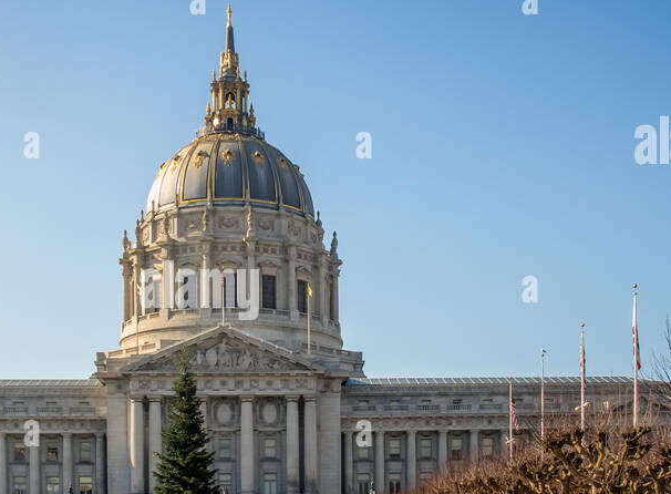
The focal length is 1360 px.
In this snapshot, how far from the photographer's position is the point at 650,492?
183ft

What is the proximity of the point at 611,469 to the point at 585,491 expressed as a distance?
4.84 m

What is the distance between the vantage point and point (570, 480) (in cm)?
4688

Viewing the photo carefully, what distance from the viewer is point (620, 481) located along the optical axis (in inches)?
1738

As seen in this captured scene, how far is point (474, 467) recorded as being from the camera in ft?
252

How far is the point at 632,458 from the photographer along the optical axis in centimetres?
4421

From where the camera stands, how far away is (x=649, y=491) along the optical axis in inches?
2179

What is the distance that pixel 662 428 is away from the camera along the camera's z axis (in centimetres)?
5993

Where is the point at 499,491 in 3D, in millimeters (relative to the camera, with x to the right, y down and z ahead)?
(7035, 10484, 58566)

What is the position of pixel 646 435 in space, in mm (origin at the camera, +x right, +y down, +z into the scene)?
(12418, 7616, 55564)

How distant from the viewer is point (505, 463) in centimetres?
6715

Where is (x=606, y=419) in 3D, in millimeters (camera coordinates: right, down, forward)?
(10195, 6542, 52235)

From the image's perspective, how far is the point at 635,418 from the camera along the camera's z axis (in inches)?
2156
